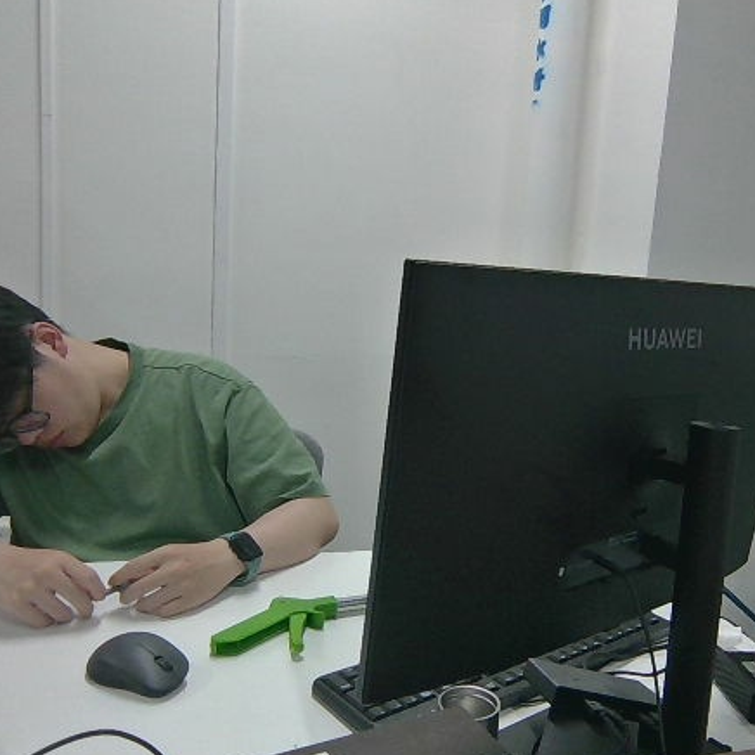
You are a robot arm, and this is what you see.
Q1. If the mouse were pushed toward the left edge of the photo, would it get horizontally farther from the black Huawei monitor?
A1. Yes.

Q2. In the camera's view, which way would the black Huawei monitor need to slide to line up with the mouse: left or right?
A2. Left.

Q3. Is there more horizontal room between the green shirt at column 193, row 456 and the right edge of the photo than between it and the left edge?
A3. Yes.

Q4. If the image is revealed gradually from the bottom up, which of the black Huawei monitor or the mouse appears last?
A4. The black Huawei monitor.

